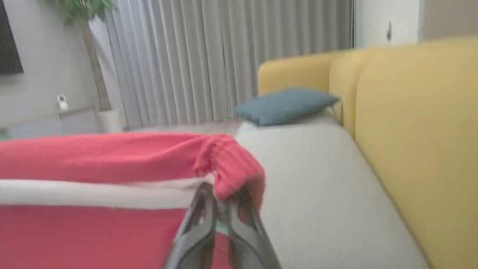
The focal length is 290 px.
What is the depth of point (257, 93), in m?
3.566
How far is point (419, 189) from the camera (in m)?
0.565
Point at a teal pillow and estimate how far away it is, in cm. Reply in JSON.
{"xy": [279, 108], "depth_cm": 152.8}
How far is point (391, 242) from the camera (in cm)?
51.7
